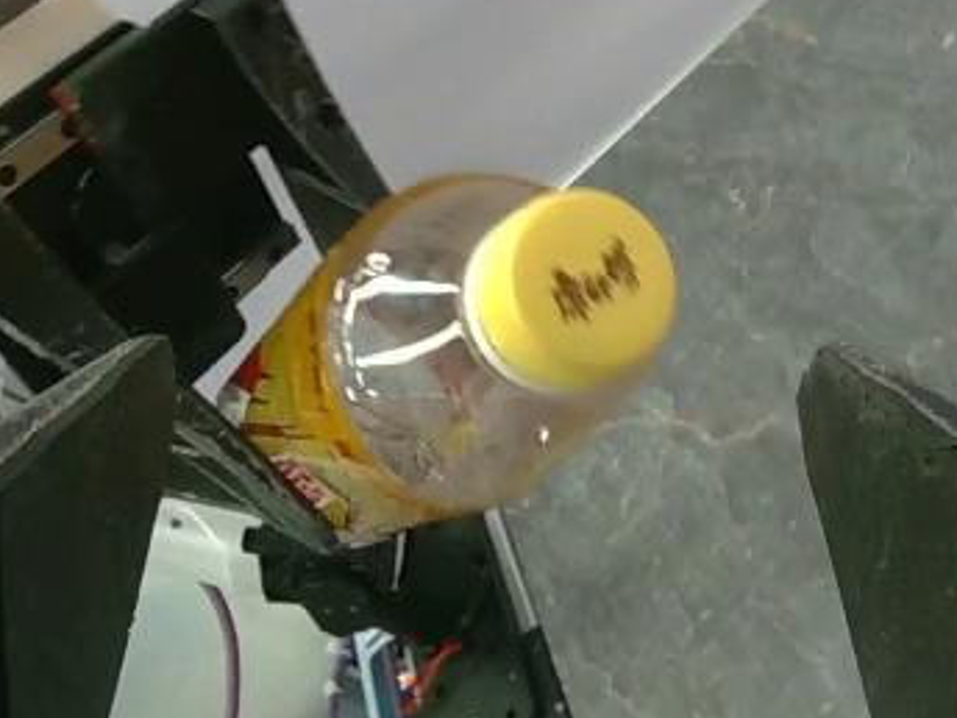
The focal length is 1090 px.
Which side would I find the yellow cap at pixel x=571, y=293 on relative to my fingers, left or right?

I'd say right.

